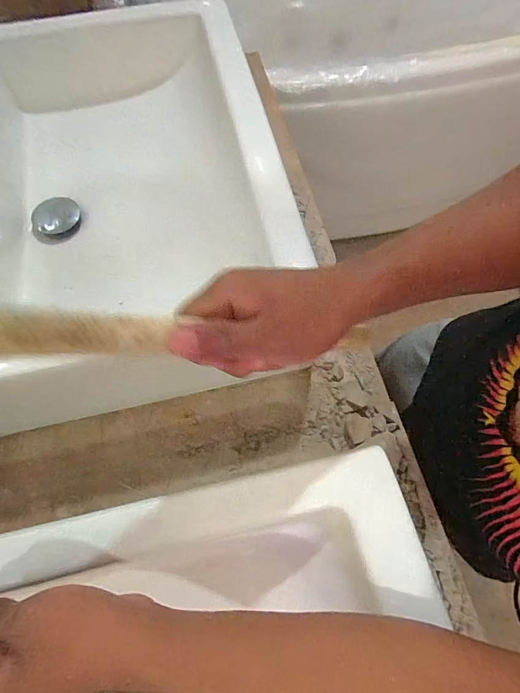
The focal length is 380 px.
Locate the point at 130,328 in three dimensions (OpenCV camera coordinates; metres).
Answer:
(-0.060, -0.008, 0.175)

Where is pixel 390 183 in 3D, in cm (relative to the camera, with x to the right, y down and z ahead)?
(48.3, -60.1, 138.7)

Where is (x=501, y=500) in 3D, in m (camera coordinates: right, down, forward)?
(0.217, 0.139, 0.338)

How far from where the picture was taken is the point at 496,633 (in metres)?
0.53

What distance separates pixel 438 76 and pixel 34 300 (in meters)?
1.19

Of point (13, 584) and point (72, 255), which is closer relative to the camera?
point (13, 584)

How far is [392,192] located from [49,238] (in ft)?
4.17

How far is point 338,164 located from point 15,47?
0.96 meters

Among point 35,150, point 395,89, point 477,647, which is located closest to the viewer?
point 477,647

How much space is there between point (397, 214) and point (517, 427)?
1.37 m

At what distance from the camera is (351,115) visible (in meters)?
1.10

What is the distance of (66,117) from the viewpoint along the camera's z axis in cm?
60.0

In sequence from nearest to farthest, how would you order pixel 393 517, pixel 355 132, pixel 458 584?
pixel 393 517 < pixel 458 584 < pixel 355 132

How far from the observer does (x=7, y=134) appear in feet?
1.88

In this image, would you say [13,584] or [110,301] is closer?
[13,584]

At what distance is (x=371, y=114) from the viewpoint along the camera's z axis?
3.654ft

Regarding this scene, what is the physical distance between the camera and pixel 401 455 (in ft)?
1.42

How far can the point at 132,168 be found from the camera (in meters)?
0.57

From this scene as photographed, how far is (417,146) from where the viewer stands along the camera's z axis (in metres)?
1.26

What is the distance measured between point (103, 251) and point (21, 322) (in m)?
0.40

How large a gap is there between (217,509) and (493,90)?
4.708ft

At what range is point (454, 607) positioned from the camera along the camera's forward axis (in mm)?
373

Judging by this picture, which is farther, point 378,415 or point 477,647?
point 378,415
